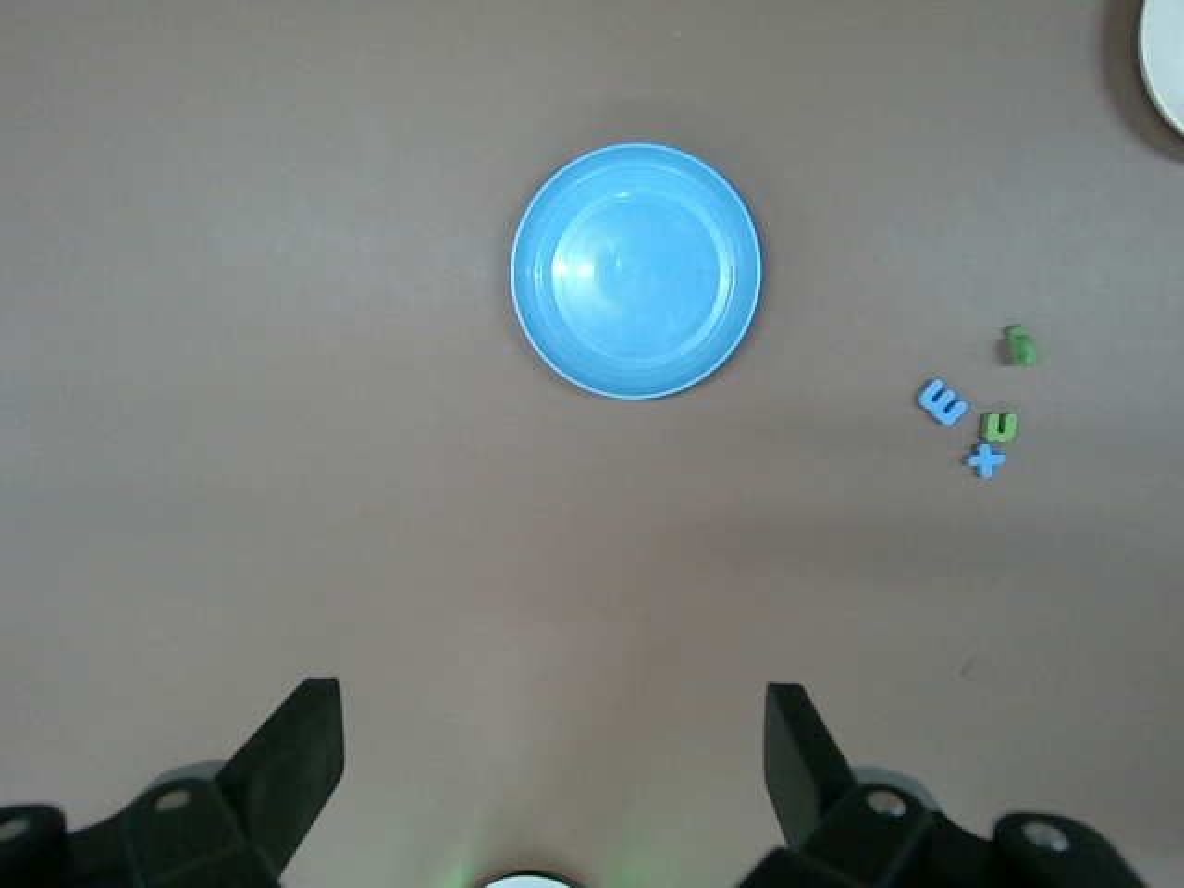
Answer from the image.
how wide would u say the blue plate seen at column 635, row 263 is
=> 198 mm
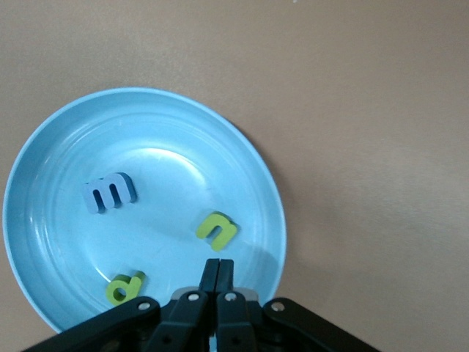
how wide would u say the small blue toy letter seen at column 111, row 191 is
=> 22 mm
